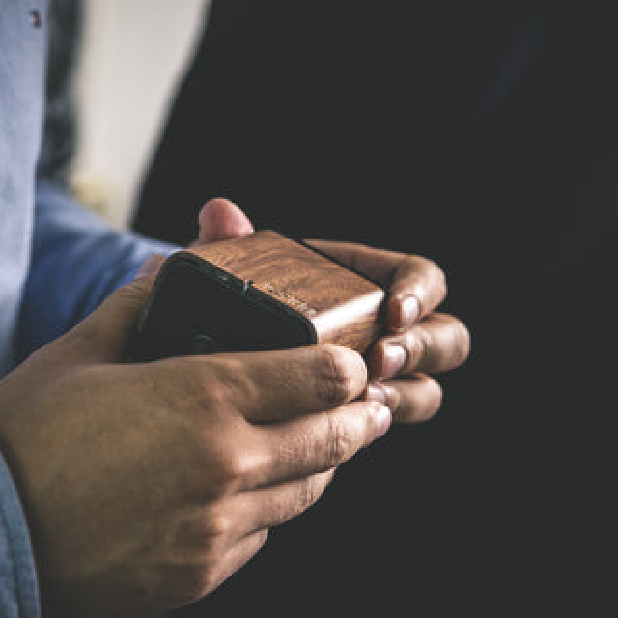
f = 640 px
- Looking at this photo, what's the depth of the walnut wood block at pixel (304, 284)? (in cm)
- It's about 24.7 cm away.
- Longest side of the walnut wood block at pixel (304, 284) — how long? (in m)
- around 0.082 m
